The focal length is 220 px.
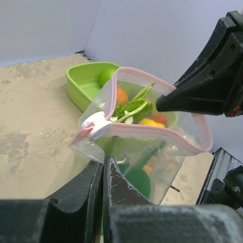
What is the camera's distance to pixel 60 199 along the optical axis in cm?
7.4

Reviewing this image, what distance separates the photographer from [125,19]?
877 mm

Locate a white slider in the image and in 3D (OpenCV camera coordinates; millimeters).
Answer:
[98,125], at (-15, 3, 144)

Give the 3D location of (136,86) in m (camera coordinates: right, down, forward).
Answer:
(0.016, -0.037, 0.230)

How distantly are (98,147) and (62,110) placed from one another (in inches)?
21.09

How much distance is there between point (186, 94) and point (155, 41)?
656 millimetres

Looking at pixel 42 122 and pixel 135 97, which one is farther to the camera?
pixel 42 122

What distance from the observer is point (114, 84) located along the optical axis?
18.3cm

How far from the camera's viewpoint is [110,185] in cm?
9.1

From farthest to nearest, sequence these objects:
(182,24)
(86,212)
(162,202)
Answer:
(182,24) → (162,202) → (86,212)

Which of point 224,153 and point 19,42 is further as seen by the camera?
point 224,153

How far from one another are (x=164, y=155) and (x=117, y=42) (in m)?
0.835

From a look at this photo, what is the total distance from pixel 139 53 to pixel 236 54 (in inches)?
28.45

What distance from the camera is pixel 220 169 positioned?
75.7 cm

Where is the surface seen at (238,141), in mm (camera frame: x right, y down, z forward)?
(434, 74, 820)

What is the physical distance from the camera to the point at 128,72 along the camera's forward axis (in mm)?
217

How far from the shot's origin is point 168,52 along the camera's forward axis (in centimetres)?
83.5

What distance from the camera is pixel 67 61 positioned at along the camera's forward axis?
34.13 inches
